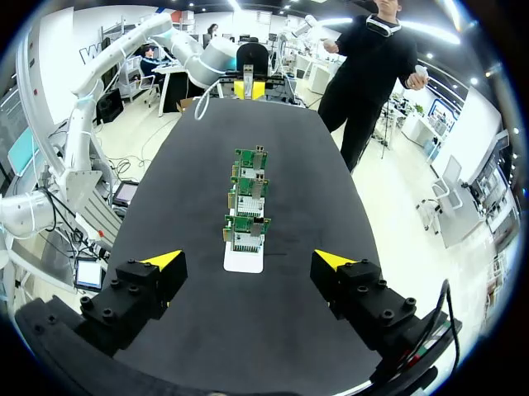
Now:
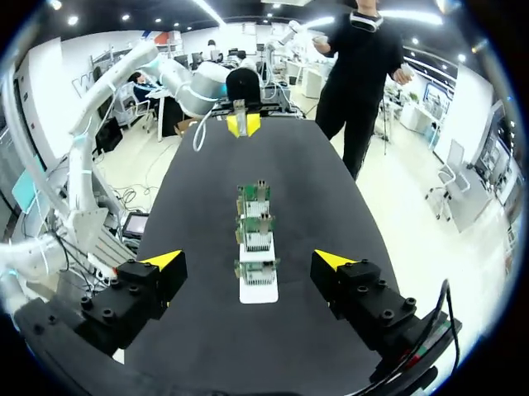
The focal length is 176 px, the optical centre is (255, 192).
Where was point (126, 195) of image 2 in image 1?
[120, 166]
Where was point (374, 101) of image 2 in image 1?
[379, 101]
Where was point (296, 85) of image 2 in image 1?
[303, 79]
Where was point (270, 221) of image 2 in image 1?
[264, 185]
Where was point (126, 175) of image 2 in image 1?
[122, 146]
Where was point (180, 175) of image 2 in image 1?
[179, 142]
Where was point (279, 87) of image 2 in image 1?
[286, 78]
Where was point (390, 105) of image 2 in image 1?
[394, 112]
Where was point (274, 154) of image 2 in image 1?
[273, 134]
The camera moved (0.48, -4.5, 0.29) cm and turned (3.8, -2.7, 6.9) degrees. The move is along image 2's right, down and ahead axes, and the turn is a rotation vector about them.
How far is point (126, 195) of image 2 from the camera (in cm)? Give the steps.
In image 1: (120, 166)
Lens distortion: too large to triangulate
Depth ≈ 156.1 cm
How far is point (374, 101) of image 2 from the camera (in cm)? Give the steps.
In image 1: (379, 101)
Lens distortion: too large to triangulate
Depth ≈ 78.2 cm
